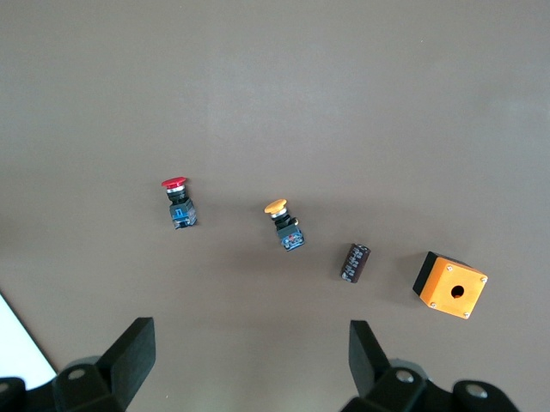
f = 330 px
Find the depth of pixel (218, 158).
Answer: It's roughly 0.540 m from the lens.
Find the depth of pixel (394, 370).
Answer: It's roughly 0.107 m from the lens.
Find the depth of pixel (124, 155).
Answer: It's roughly 0.540 m from the lens.
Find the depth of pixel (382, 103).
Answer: It's roughly 0.522 m from the lens.
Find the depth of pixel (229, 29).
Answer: It's roughly 0.502 m from the lens.
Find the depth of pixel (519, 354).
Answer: It's roughly 0.605 m from the lens.
